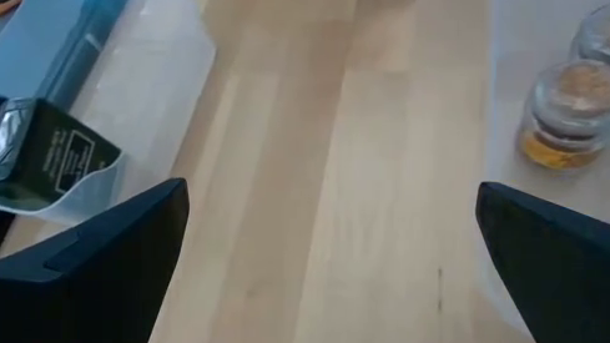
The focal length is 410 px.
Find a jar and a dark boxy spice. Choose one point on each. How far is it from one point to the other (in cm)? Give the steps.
Jar: at (576, 104), depth: about 17.8 cm
Dark boxy spice: at (45, 150), depth: about 24.5 cm
Difference in the image plane: about 27.8 cm
Depth difference = 24.5 - 17.8 = 6.7 cm
Straight-line distance = sqrt(difference in the image plane^2 + depth difference^2) = sqrt(27.8^2 + 6.7^2) = 28.6 cm
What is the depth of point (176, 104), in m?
0.324
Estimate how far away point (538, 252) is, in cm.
8.2
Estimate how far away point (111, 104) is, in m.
0.345
